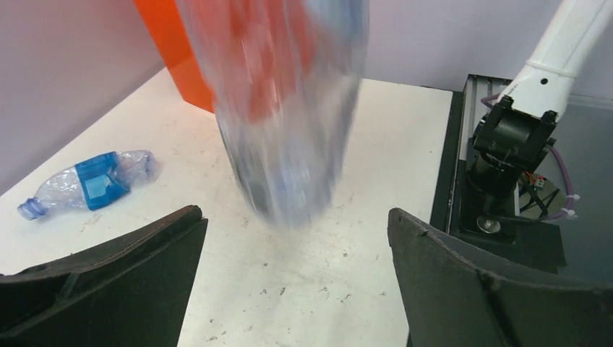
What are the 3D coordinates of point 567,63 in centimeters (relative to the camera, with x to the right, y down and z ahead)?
(27.3, -11.8, 32.2)

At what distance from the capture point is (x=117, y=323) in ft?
0.267

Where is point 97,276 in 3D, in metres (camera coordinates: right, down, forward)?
(-0.049, 0.024, 0.074)

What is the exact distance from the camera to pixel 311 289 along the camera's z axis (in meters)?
0.396

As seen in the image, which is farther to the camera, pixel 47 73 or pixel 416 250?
pixel 47 73

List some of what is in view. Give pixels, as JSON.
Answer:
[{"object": "blurred clear bottle", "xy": [289, 108]}]

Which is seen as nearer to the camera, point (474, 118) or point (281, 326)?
point (281, 326)

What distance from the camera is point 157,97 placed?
0.716 metres

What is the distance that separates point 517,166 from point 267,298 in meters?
0.352

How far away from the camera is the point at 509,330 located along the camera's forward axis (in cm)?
6.0

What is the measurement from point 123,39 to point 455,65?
0.736 meters

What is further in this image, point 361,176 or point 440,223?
point 361,176

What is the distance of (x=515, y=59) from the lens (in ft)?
2.015

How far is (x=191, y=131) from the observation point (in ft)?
2.057

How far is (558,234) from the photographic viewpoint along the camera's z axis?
0.415 meters

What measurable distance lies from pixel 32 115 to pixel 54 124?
42 mm

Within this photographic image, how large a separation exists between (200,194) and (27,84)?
38.1 cm

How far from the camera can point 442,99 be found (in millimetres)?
639
